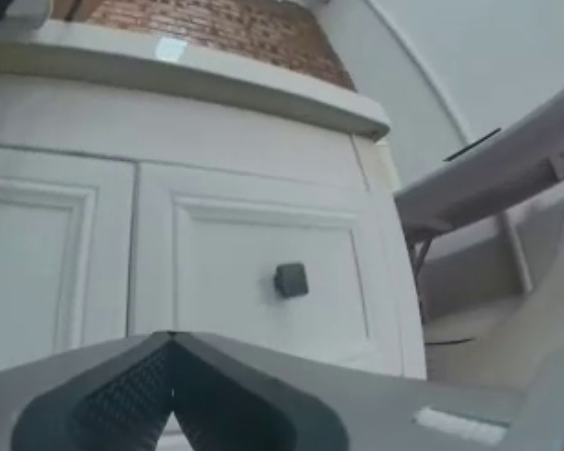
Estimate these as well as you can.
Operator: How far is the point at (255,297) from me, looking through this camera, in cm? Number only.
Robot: 24.3
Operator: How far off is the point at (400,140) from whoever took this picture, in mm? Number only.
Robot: 1475
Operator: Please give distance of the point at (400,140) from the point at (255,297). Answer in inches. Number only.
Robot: 58.2
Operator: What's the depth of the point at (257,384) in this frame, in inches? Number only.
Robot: 2.9
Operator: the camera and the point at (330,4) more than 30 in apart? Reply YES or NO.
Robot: YES.
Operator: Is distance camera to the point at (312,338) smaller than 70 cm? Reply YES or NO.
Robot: YES.
